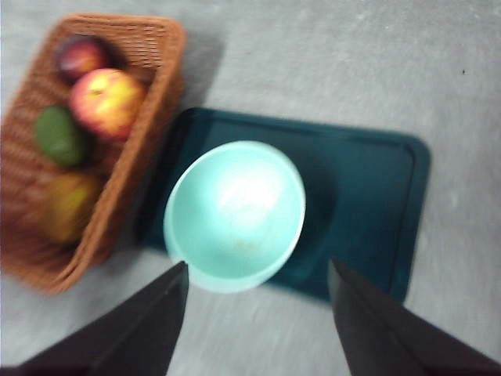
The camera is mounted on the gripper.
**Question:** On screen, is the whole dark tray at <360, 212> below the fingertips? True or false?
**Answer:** False

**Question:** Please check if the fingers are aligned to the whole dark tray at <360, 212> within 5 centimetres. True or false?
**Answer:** False

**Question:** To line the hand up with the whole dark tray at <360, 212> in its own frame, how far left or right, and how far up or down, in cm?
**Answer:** 9.3 centimetres right, 6.4 centimetres down

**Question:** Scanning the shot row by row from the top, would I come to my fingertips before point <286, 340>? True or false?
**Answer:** True

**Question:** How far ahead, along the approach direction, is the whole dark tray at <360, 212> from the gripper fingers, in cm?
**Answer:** About 18.4 centimetres

